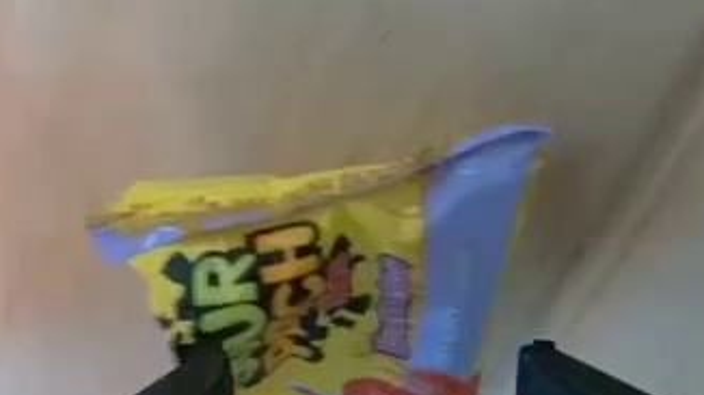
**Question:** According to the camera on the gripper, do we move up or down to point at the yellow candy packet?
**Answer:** Up.

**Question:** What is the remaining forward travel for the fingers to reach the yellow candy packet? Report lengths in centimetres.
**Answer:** 0.8 centimeters.

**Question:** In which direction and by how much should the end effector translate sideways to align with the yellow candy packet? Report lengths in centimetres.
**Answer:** Left: 0.9 centimeters.

